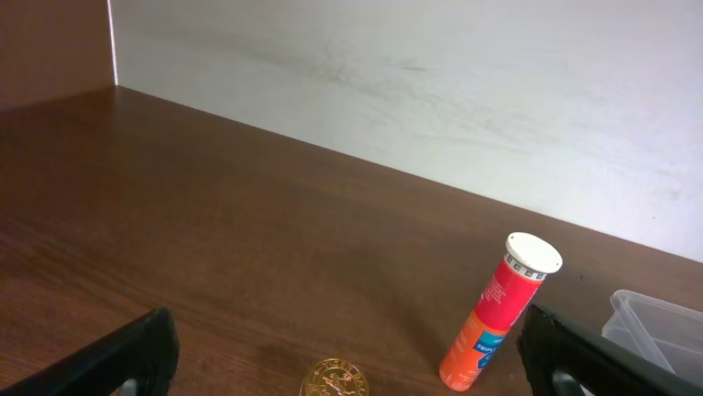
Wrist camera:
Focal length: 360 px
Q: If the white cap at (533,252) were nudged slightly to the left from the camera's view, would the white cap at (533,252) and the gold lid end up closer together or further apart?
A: closer together
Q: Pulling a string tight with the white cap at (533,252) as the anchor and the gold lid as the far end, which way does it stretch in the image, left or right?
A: left
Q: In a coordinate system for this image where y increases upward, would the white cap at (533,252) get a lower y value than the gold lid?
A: no
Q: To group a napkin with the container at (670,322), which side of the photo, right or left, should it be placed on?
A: right
